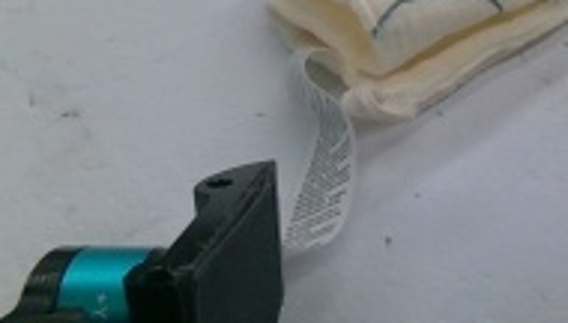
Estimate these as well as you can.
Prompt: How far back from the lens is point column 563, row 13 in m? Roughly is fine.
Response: approx. 0.20 metres

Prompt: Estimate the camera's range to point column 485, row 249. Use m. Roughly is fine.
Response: approx. 0.17 metres

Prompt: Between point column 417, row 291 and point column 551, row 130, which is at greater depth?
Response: point column 551, row 130

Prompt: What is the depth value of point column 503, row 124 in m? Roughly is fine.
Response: approx. 0.19 metres

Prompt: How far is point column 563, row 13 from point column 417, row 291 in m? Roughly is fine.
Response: approx. 0.11 metres

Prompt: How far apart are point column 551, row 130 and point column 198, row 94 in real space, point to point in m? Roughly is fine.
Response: approx. 0.11 metres

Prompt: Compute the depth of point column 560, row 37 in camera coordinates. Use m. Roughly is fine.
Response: approx. 0.21 metres

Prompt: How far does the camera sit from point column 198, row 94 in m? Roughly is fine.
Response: approx. 0.21 metres

